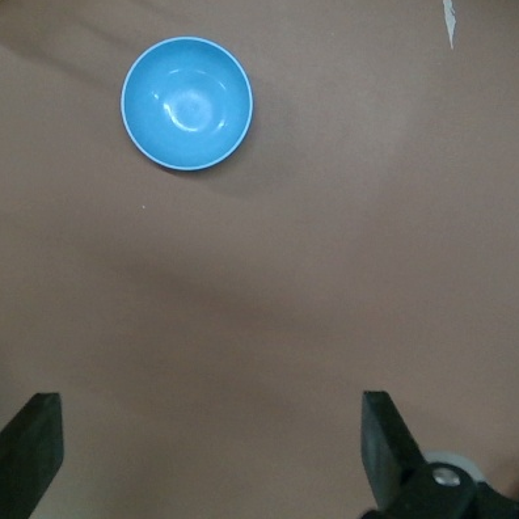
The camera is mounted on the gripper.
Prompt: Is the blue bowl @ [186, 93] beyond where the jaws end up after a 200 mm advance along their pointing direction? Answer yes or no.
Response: Yes

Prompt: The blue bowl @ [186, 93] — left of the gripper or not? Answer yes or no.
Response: Yes

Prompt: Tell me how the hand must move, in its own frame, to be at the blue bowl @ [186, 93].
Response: 54 mm left, 154 mm up and 402 mm forward

